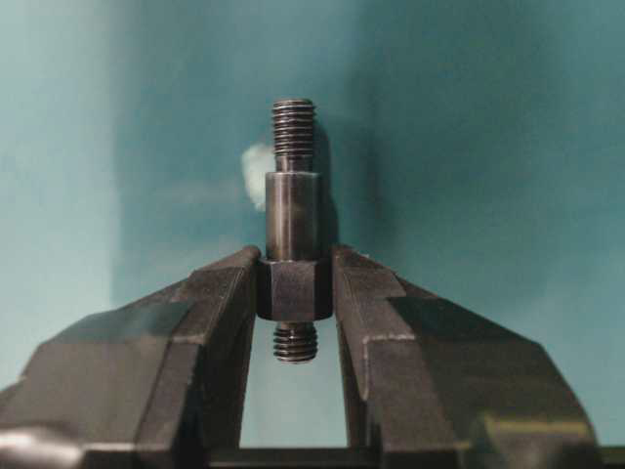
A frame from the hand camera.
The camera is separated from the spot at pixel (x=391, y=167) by 16 cm.
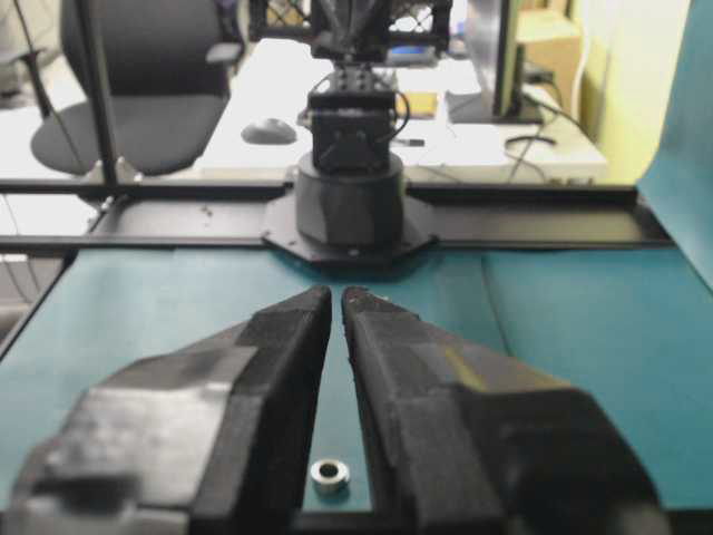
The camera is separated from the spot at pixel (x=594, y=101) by 191 cm.
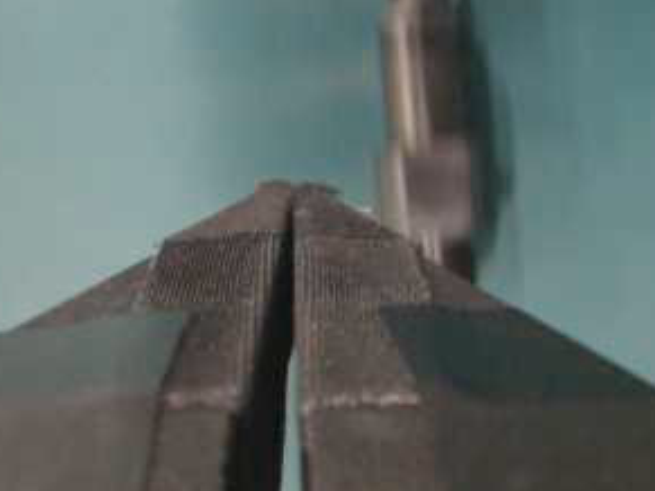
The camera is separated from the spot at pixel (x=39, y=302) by 25 cm.
